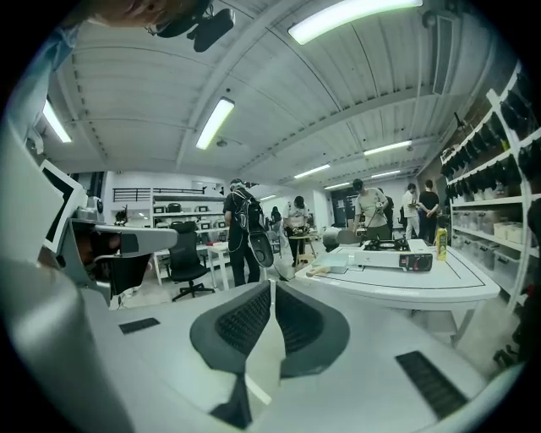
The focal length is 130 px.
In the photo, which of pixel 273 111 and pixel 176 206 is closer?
pixel 273 111

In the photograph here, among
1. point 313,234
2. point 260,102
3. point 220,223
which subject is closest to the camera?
point 260,102

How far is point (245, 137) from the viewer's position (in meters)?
2.563

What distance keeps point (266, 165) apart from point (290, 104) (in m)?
2.424

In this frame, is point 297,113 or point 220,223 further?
point 220,223

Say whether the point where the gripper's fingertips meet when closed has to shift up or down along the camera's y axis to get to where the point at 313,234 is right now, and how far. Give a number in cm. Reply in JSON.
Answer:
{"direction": "down", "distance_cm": 26.6}

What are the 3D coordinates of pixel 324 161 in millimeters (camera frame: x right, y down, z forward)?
(1798, -2022, 4062)

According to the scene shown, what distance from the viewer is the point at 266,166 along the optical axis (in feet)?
13.706

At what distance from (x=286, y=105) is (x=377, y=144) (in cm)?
299.2

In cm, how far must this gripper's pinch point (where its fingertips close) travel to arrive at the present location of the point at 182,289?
267.3

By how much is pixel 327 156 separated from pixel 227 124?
10.127ft

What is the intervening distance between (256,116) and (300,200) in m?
1.956

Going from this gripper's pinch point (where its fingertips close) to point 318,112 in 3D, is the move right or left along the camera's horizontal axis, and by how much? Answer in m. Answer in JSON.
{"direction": "right", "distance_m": 0.867}

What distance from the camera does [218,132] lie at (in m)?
2.243

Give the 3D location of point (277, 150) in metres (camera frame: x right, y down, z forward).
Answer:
(0.126, -1.734, 2.984)

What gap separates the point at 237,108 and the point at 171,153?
85.16 inches

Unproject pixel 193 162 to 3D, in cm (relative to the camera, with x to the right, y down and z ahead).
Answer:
(-229.9, -164.4, 321.5)

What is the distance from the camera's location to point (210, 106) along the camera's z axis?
5.136 feet

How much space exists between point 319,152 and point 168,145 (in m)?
4.010

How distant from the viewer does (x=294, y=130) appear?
246.8 centimetres

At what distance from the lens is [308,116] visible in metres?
2.034

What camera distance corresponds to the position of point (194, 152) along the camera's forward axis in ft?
9.048

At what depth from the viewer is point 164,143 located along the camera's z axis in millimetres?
2101

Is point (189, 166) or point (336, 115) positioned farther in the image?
point (189, 166)

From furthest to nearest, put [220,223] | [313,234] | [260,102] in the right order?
[220,223]
[313,234]
[260,102]

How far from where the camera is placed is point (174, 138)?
6.769ft

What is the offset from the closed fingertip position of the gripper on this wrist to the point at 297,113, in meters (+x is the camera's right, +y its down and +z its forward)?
(0.480, -2.023, 1.863)
